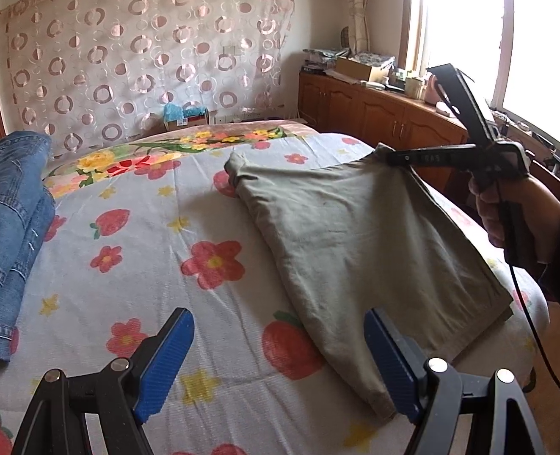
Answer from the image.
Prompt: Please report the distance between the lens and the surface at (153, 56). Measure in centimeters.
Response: 133.4

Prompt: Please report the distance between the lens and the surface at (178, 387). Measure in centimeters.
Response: 12.6

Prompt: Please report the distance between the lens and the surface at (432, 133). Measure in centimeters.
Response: 110.1

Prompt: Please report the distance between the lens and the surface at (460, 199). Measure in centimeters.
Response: 123.7

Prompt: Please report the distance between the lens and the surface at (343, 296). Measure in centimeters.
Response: 17.8

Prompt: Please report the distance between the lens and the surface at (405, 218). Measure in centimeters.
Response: 23.0

